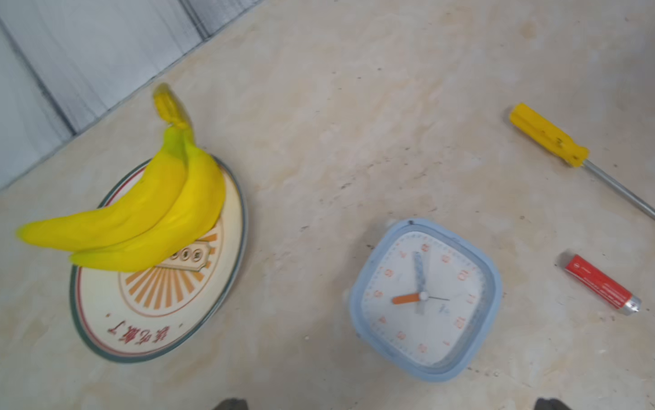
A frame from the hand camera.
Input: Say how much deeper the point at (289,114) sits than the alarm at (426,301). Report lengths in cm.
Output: 14.8 cm
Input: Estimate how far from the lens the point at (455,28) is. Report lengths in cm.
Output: 30.5 cm
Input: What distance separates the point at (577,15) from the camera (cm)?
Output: 26.0 cm
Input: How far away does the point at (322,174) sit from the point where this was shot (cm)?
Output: 29.8 cm
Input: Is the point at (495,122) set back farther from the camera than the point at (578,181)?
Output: Yes
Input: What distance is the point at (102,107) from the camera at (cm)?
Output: 48.2 cm
